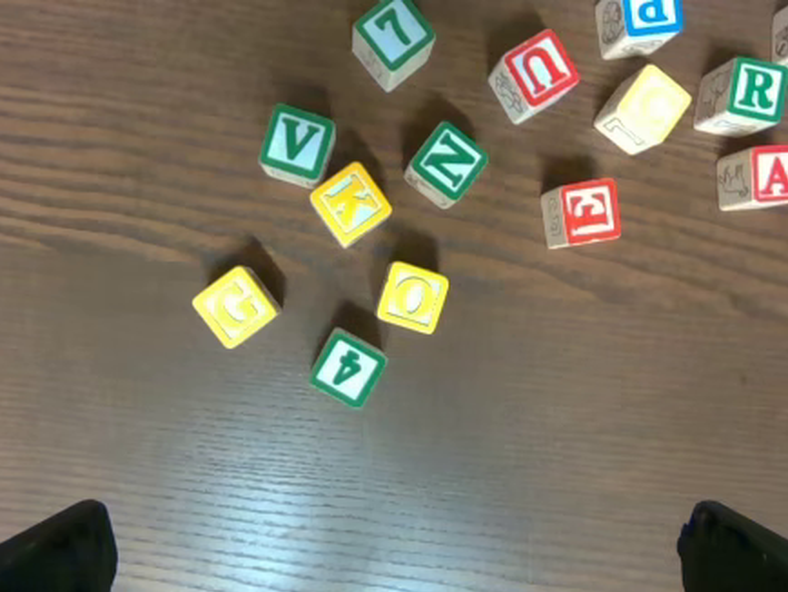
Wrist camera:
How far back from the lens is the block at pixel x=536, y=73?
0.290 meters

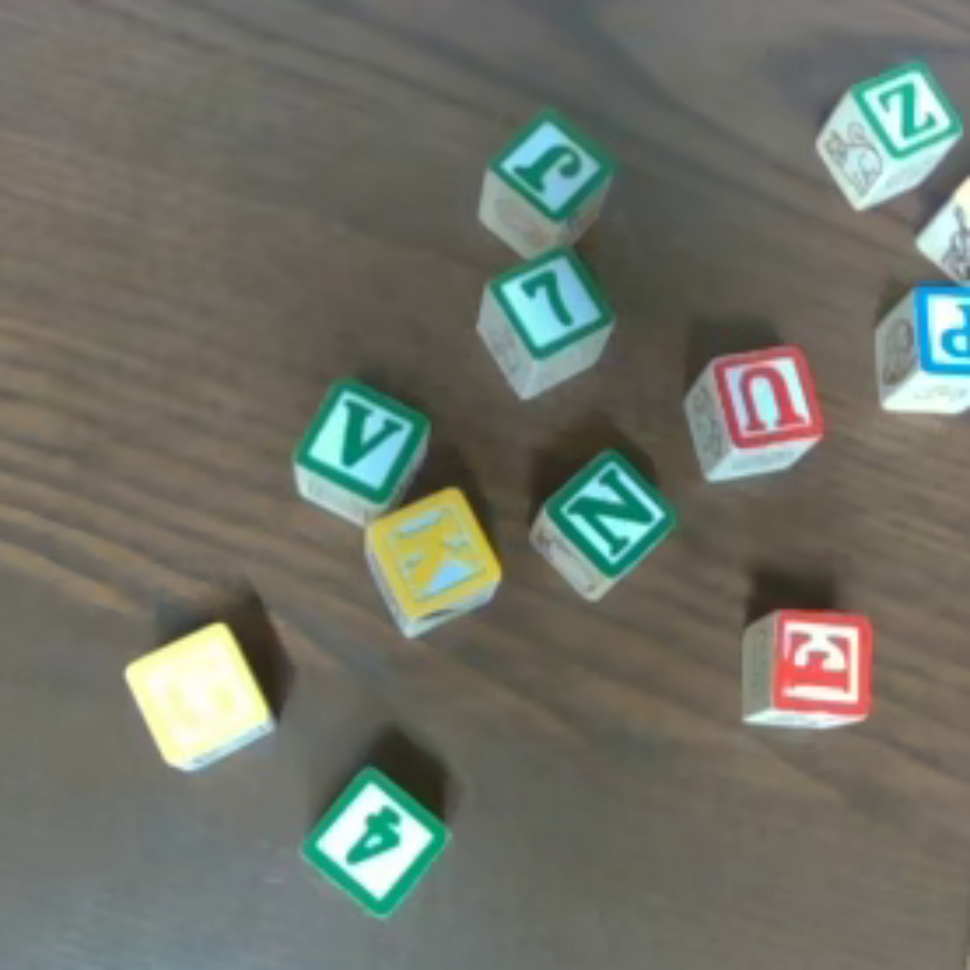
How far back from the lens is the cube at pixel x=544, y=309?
0.340 meters

